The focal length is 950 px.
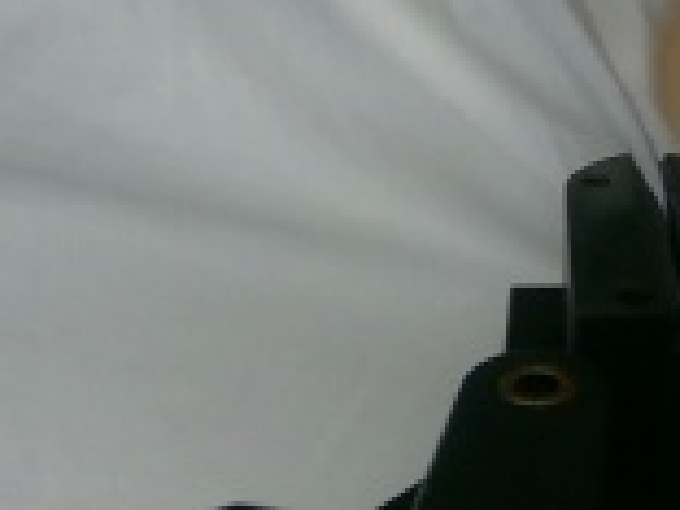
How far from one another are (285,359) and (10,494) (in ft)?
0.160

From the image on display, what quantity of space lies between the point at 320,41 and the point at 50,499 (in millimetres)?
105

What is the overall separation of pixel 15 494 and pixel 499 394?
126 mm

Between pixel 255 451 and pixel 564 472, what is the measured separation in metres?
0.111

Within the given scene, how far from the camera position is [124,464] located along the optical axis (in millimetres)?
169

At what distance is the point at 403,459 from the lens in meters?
0.164

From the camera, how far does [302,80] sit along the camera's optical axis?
8.20 inches

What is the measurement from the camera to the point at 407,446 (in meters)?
0.165

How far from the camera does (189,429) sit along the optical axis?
173 millimetres

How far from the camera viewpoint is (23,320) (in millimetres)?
189

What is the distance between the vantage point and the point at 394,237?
0.185 m

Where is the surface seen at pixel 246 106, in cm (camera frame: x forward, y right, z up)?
(20.9, -1.9, 3.2)

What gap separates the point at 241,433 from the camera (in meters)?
0.171

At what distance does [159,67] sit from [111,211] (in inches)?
1.45

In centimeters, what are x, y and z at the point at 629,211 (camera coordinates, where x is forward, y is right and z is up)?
(9.3, 2.9, 0.4)

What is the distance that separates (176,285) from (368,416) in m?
0.046

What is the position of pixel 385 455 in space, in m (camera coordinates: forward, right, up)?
(0.165, 0.008, -0.034)

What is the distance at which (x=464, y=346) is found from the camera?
170 millimetres
